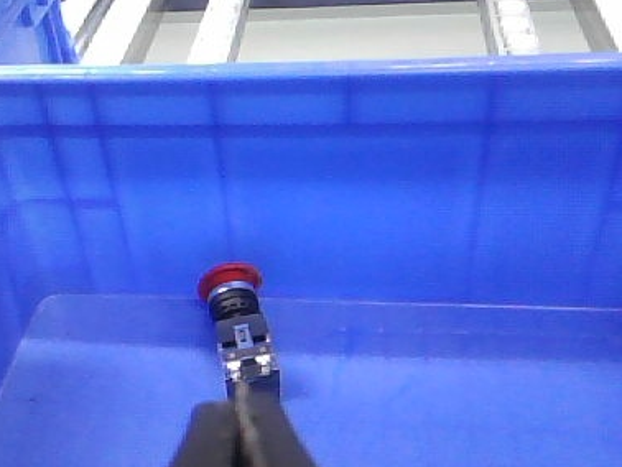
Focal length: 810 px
Left or right: which direction should I push the blue bin at pixel <510, 272> to widen its gap from the photo's centre line?
Right
If the camera had to face away from the blue bin at pixel <510, 272>, which way would it rotate, left or right?
Left
